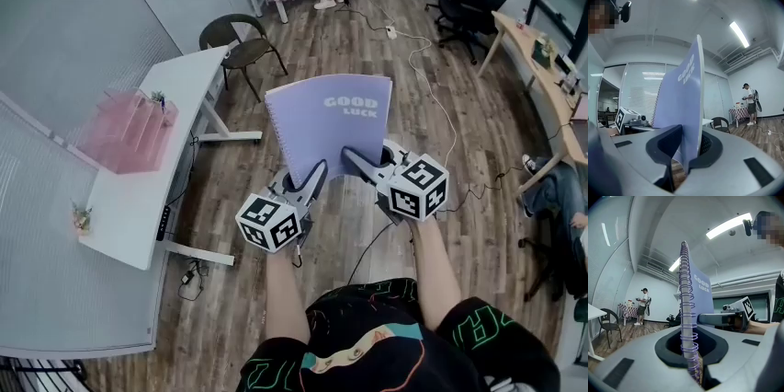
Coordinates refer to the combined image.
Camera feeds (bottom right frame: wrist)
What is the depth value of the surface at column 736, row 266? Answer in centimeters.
157.7

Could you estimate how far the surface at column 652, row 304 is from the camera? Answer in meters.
3.067

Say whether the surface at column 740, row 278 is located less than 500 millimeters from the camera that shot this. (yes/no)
No

